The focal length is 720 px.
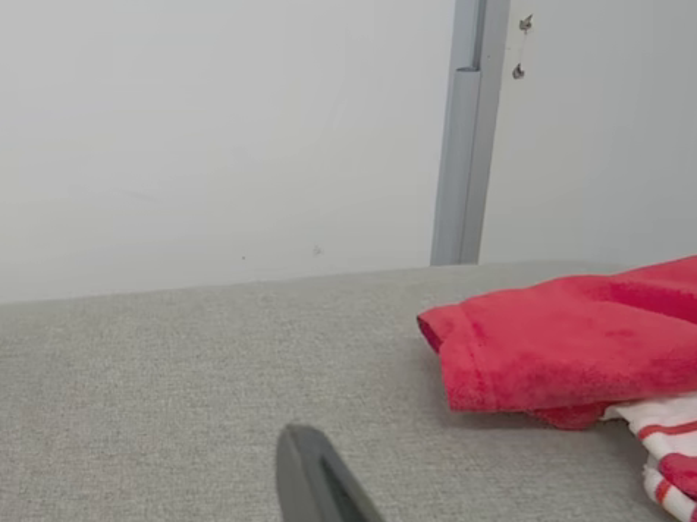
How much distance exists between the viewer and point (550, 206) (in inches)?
29.96

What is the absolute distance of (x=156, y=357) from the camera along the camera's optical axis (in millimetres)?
361

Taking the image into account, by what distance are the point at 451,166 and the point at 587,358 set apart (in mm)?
396

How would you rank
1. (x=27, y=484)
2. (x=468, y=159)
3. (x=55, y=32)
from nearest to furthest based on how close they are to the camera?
(x=27, y=484), (x=55, y=32), (x=468, y=159)

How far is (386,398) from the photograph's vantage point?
1.125 ft

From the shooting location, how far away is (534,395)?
1.034 feet

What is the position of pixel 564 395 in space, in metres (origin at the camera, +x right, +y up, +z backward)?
(0.080, -0.053, -0.315)

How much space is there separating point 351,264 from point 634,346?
0.391 meters

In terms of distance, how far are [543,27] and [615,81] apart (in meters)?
0.089

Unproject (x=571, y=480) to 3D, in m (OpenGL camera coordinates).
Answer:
(0.080, -0.083, -0.302)

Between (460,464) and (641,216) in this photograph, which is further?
(641,216)

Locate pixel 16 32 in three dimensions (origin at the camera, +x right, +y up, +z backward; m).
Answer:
(-0.252, 0.183, -0.532)

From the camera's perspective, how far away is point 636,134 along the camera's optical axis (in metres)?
0.758

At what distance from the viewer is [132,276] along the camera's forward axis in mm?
638

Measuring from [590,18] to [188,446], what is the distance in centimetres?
55.0

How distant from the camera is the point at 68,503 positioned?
25.5cm

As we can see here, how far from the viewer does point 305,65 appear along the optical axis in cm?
61.7

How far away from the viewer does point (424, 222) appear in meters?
0.704

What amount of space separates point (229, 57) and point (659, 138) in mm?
401

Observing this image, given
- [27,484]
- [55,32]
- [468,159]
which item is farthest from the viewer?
[468,159]

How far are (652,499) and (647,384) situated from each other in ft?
0.142

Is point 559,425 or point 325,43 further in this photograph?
point 325,43
